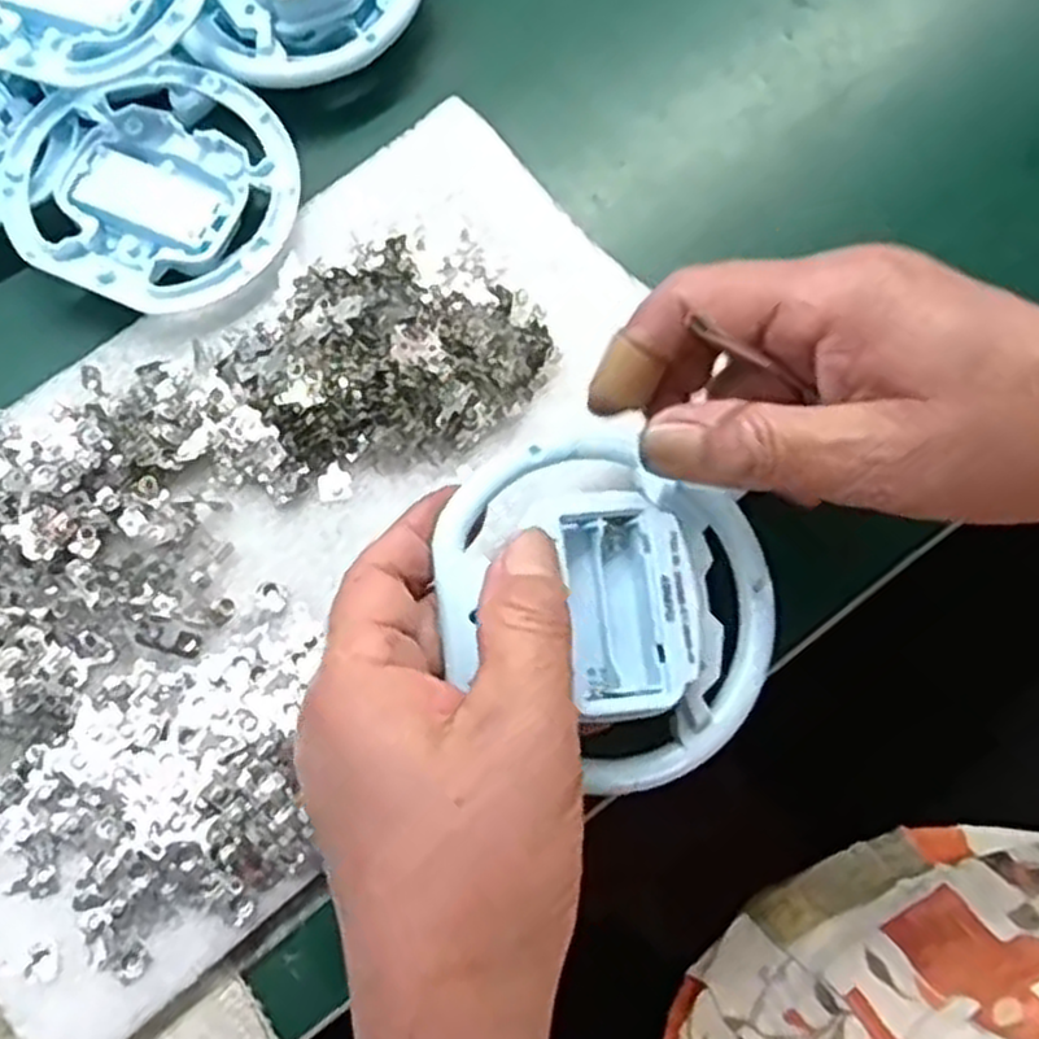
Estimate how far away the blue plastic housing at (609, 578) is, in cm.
28.2
